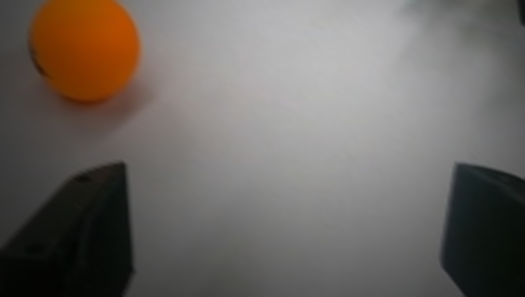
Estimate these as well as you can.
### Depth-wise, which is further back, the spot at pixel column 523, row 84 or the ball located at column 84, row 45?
The spot at pixel column 523, row 84

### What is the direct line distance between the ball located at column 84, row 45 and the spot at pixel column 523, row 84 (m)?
Around 0.231 m

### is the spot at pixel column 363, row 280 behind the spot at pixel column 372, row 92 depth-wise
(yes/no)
No

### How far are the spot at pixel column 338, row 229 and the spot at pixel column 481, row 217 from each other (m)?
Around 0.094 m

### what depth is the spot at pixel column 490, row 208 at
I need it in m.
Around 0.090 m

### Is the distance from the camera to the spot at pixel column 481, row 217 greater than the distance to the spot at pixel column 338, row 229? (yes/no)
No

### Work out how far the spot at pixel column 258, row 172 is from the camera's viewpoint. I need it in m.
Around 0.191 m

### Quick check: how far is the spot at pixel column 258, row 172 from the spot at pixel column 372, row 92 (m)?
Around 0.081 m

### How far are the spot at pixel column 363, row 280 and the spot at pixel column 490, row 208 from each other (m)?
Around 0.089 m

